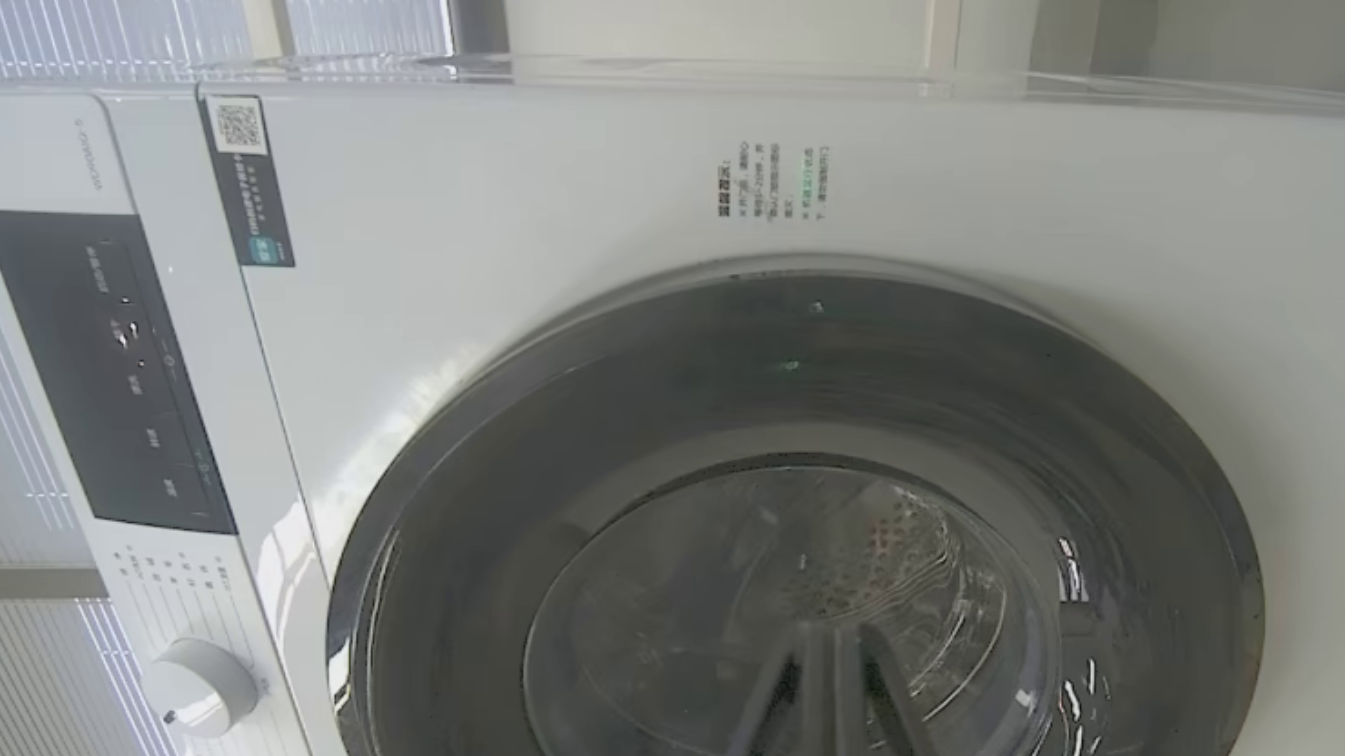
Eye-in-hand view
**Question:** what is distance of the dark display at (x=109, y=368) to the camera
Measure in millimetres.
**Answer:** approx. 385 millimetres

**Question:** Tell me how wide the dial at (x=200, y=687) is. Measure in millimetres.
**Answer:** approx. 49 millimetres

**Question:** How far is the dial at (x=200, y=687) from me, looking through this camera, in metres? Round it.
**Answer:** approx. 0.45 metres

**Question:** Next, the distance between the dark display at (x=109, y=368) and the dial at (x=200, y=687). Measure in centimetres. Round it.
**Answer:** approx. 17 centimetres

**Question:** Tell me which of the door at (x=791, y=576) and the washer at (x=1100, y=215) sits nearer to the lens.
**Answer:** the washer

